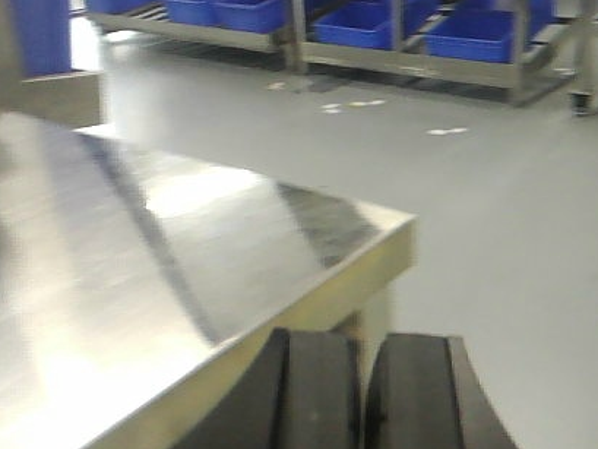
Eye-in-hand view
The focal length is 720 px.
**Question:** How far away does the point at (107, 215) sit from the point where this was shot in centimetres?
**Answer:** 50.9

**Question:** In terms of distance to the camera, which is greater: the point at (579, 139) or the shiny steel bench @ (114, 271)?
**Answer:** point at (579, 139)

**Question:** Estimate the distance from the camera to the point at (566, 145). (Unit: centimetres)
**Answer:** 254.6

**Question:** Between the point at (98, 110) and the point at (551, 429), which is at greater depth?
**Answer:** point at (551, 429)

